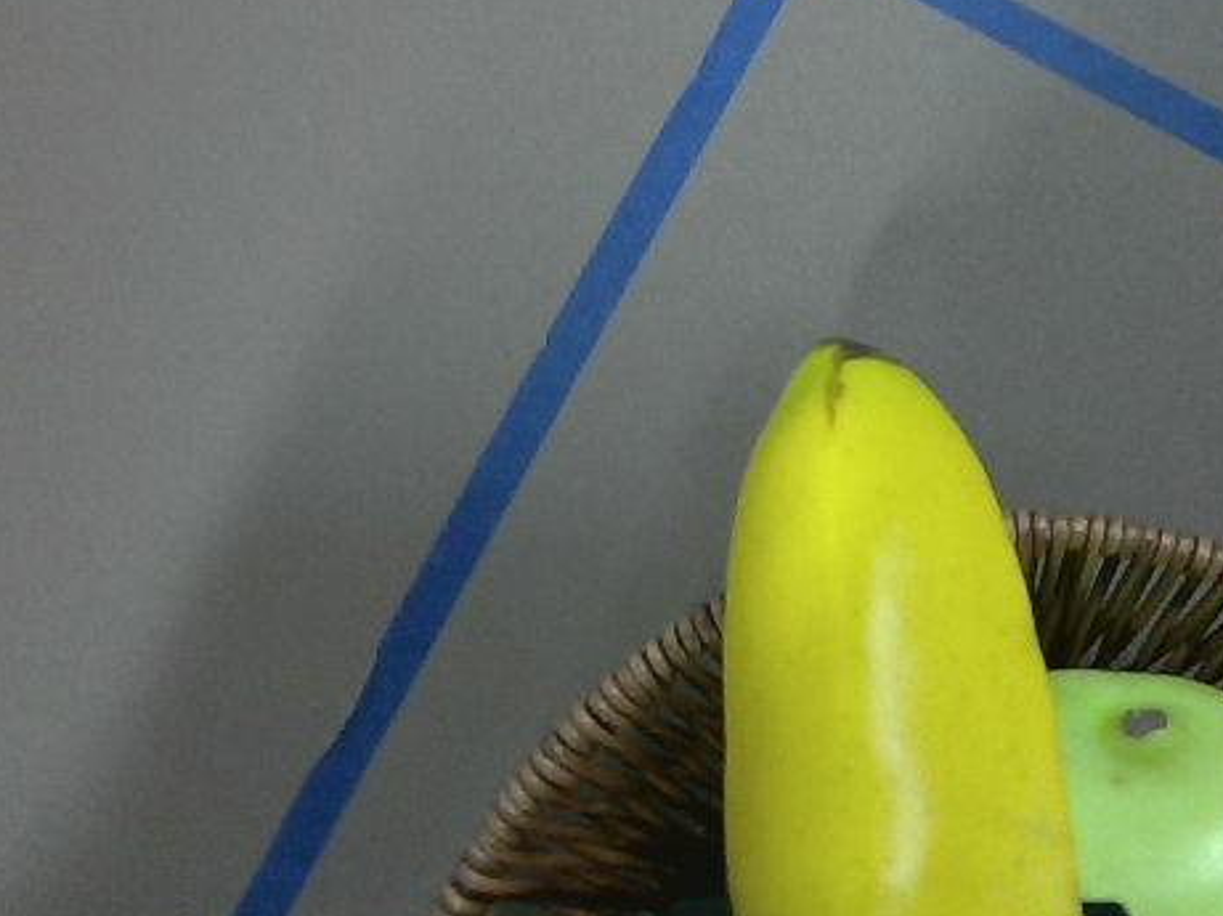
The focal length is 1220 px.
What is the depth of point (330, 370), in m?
0.260
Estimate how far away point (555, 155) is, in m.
0.265
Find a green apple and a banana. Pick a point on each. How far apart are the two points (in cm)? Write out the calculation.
Green apple: at (1211, 821), depth ≈ 19.0 cm
Banana: at (892, 768), depth ≈ 13.6 cm
Difference in the image plane ≈ 6.2 cm
Depth difference = 19.0 - 13.6 = 5.4 cm
Total distance = sqrt(difference in the image plane^2 + depth difference^2) = sqrt(6.2^2 + 5.4^2) = 8.2 cm
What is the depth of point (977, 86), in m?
0.268
